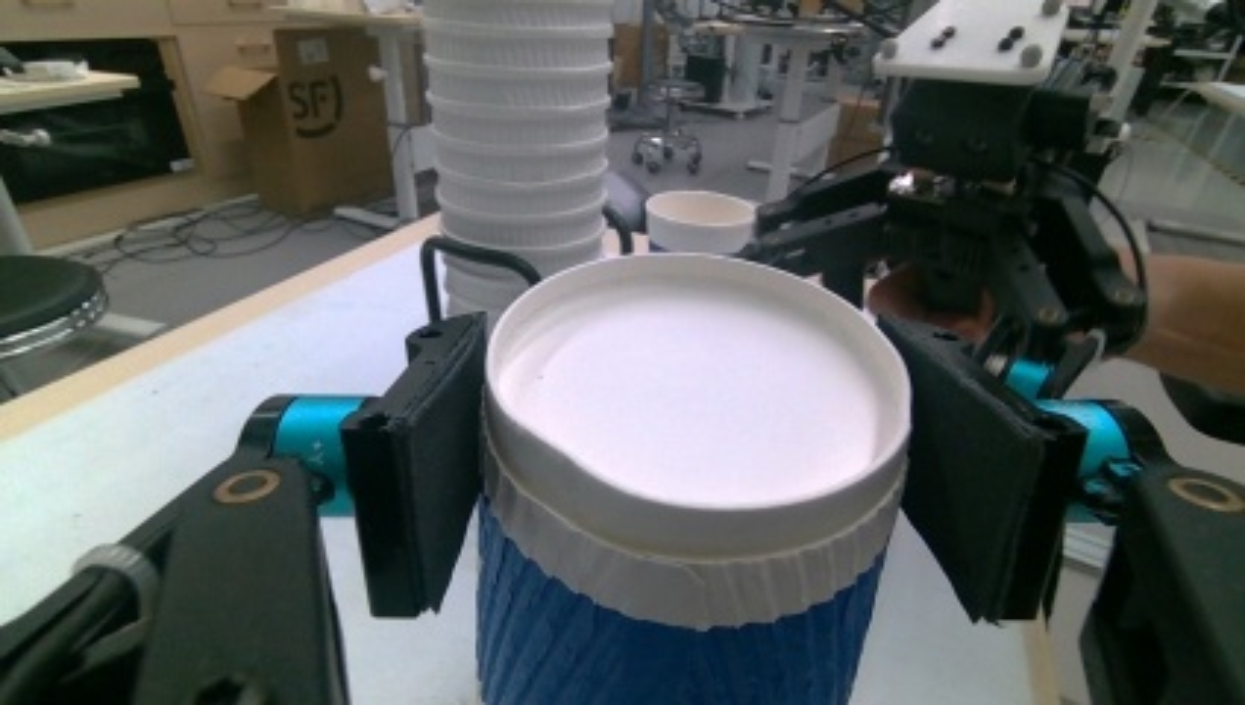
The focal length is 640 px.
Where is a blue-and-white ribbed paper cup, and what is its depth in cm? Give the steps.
Position in the image: (697, 395)
Edges: (485, 480), (902, 480)
Size in the image = 902 − 485 = 417 px
Actual size ≈ 5.5 cm
Depth = focal length × actual size / size in the image = 640 × 5.5 / 417 = 8.4 cm
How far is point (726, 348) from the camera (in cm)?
10.2
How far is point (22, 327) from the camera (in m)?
0.883
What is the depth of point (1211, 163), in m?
3.397
